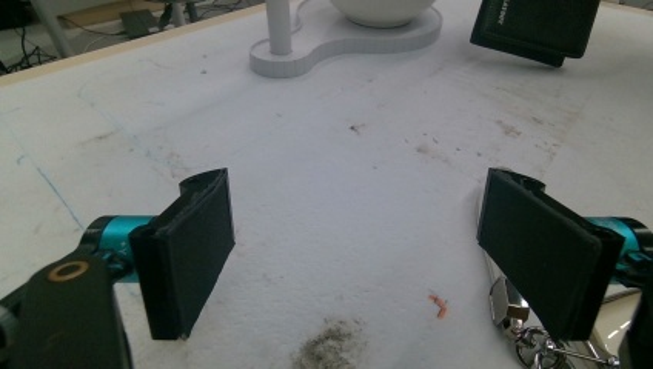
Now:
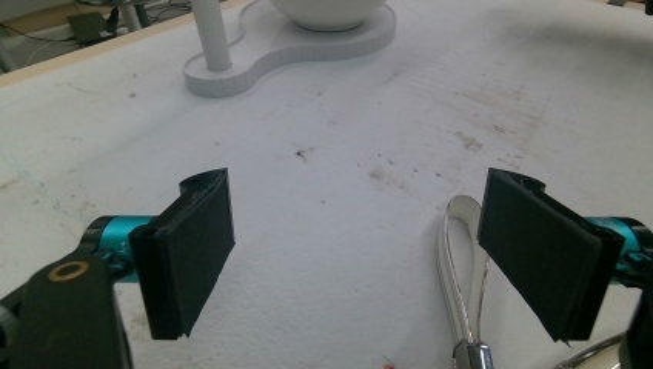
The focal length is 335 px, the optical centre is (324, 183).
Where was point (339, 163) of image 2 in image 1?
[389, 138]
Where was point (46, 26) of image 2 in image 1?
[102, 21]
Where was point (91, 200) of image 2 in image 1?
[176, 152]
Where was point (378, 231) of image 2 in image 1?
[423, 194]
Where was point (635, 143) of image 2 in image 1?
out of view
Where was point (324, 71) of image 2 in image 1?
[373, 62]
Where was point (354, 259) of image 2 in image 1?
[403, 213]
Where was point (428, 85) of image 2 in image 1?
[471, 79]
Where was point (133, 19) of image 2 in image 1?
[179, 17]
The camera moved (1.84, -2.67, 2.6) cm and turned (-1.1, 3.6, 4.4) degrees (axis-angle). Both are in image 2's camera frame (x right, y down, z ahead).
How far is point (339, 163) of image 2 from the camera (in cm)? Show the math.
Match in image 1: (389, 138)
Lens distortion: small
Corrected for the turn = (389, 138) rotated by (1.1, -3.6, -4.4) degrees = (364, 128)
Parallax in y = 128 - 163 = -35 px
Pixels from centre = 128 - 183 = -55 px
Depth = (focal length * move down - pixels from centre * move ahead) / parallax = (335 * (-2.67) - (-55) * 2.6) / (-35) = (-894.45 - (-143)) / (-35) = -751.45 / (-35) = 21.5 cm
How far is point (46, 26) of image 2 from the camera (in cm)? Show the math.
Match in image 1: (102, 21)
Lens distortion: small
Corrected for the turn = (102, 21) rotated by (1.1, -3.6, -4.4) degrees = (55, 25)
Parallax in x = 55 - 46 = 9 px, too small to triangulate
Depth by eye ≈ 181.1 cm
